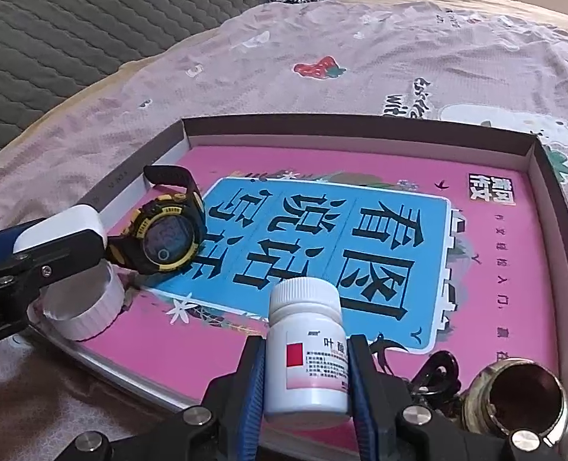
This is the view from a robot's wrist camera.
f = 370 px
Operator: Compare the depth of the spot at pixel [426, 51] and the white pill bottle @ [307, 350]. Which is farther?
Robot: The spot at pixel [426, 51]
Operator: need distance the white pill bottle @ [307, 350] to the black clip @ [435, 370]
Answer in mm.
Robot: 49 mm
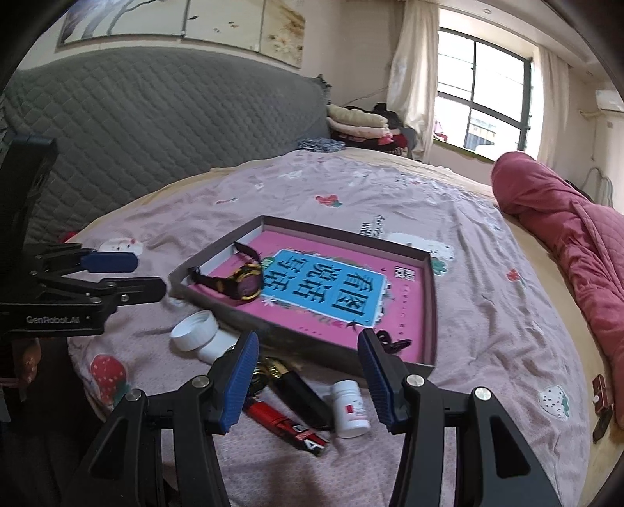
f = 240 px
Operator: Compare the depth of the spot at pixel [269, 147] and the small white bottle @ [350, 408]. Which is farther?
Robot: The spot at pixel [269, 147]
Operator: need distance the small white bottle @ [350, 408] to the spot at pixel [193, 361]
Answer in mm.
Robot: 155 mm
